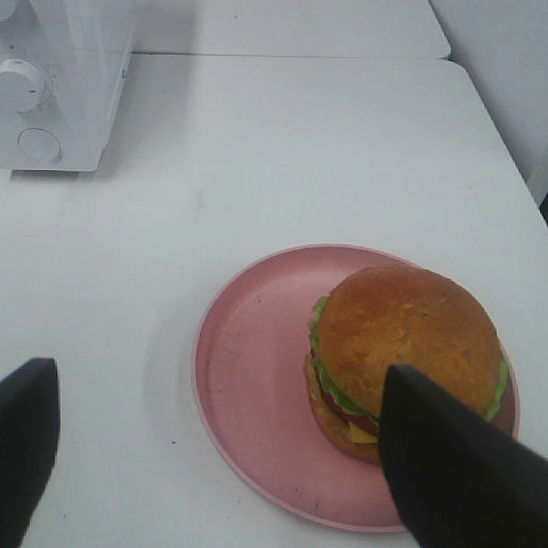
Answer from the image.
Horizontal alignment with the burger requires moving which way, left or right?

right

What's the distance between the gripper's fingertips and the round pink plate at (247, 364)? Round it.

11 inches

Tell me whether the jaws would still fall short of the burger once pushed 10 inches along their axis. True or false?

false

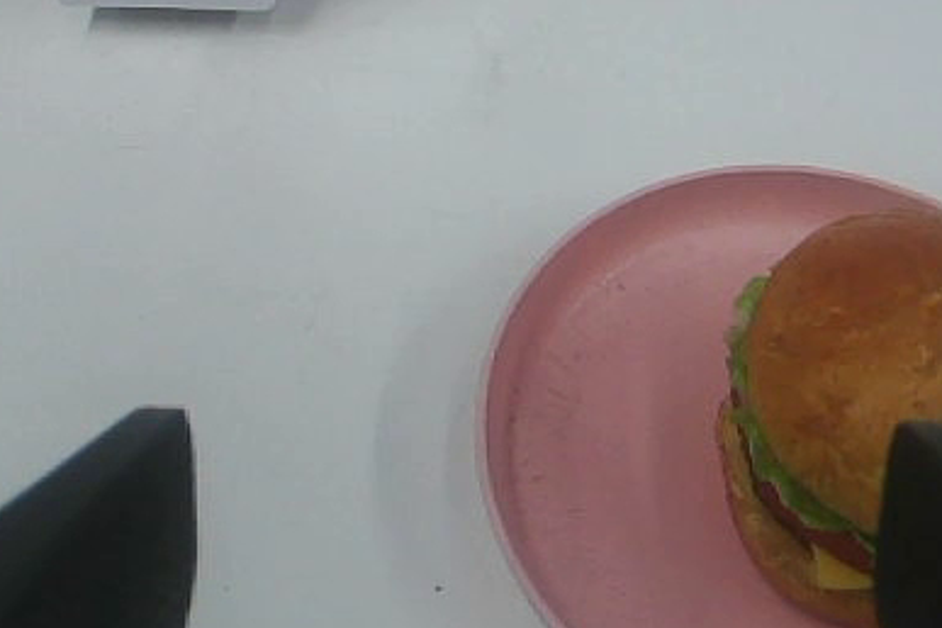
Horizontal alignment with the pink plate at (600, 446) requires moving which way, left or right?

right

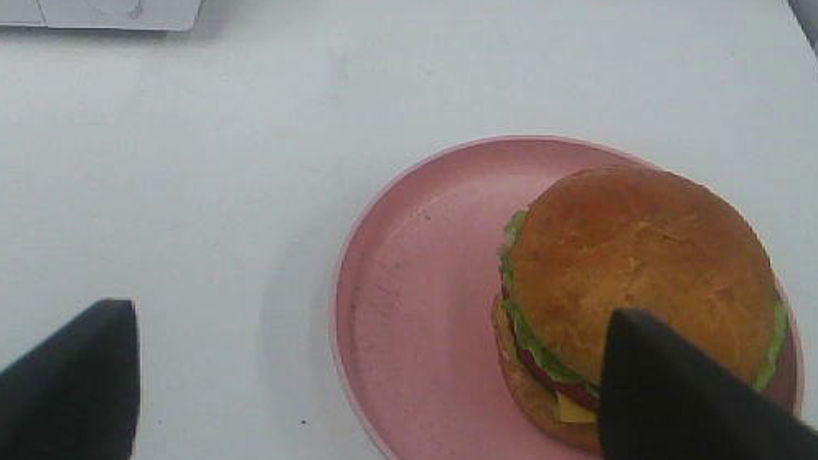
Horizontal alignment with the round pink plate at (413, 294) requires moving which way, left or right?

right

